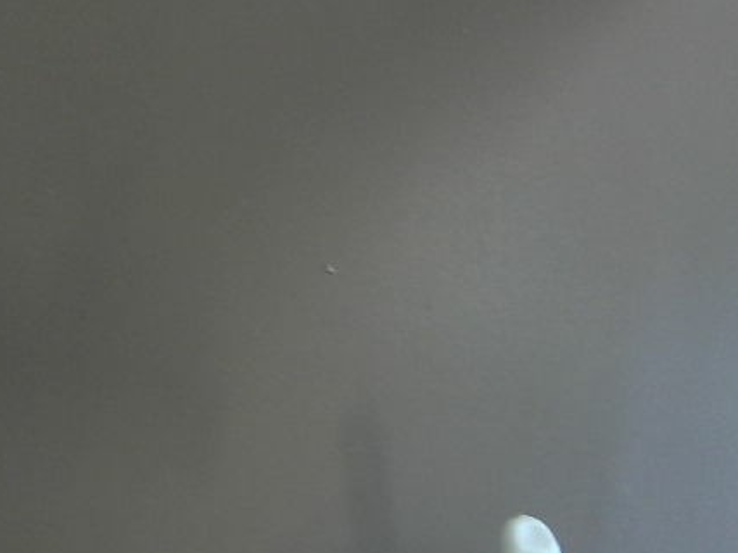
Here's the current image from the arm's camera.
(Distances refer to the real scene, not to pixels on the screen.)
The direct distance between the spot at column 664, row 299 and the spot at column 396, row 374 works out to 14.2 cm.
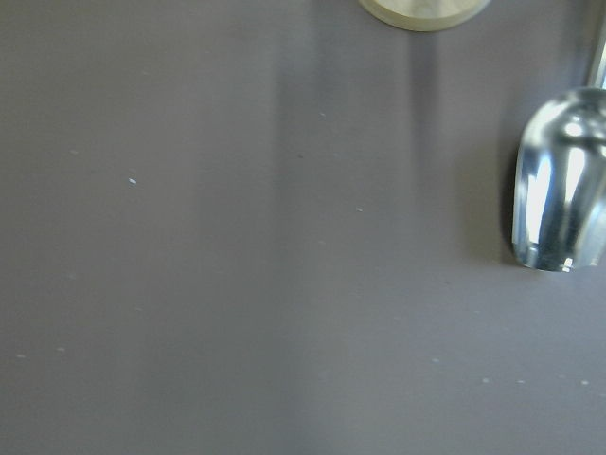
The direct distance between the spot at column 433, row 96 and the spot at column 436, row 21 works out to 6.8 cm.
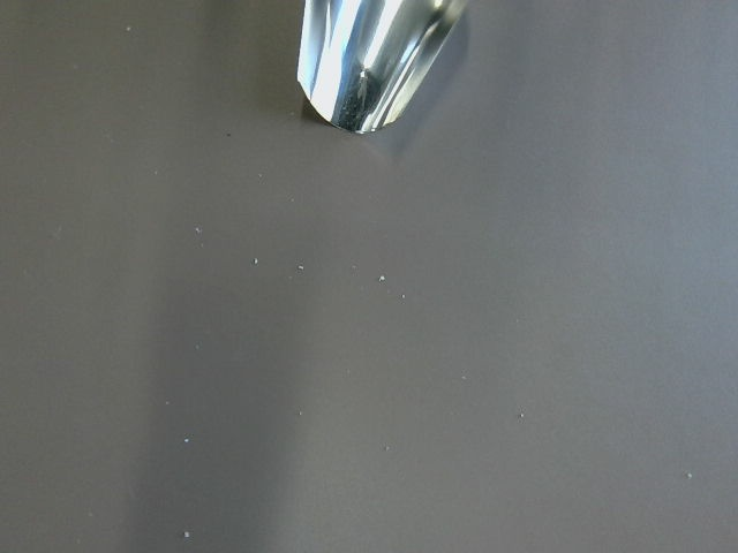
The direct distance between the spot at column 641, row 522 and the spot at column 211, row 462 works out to 26.7 cm.
